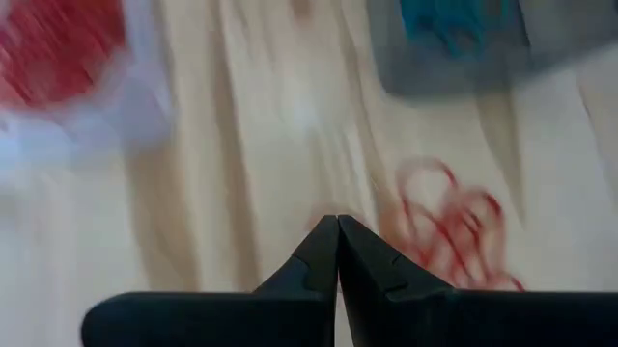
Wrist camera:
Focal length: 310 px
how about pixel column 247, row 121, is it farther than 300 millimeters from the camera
No.
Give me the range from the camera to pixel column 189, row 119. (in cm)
~23.5 centimeters.
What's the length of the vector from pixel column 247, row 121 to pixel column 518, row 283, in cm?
~22.8 centimeters.
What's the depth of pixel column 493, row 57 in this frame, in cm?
~23.9 centimeters.
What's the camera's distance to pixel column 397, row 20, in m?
~0.243 meters.
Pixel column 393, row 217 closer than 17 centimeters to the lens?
No.
